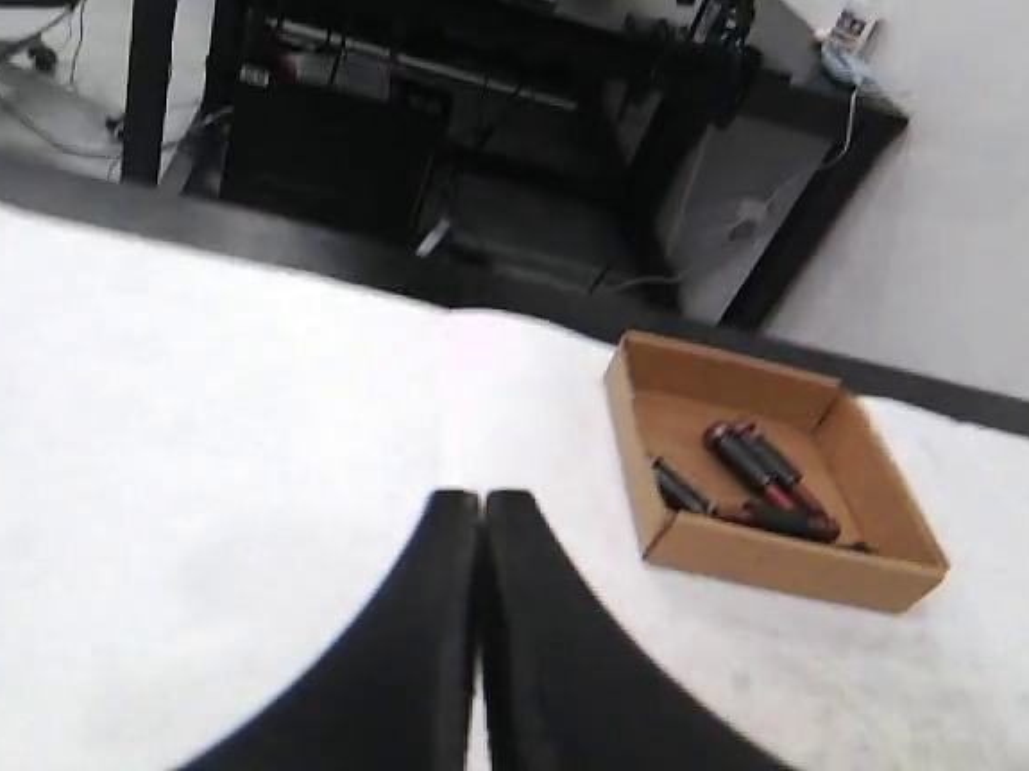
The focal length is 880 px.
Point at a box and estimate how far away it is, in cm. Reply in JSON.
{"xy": [671, 387], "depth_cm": 57.1}
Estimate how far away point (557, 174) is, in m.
2.379
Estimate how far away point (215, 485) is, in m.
0.421
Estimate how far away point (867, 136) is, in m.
1.423
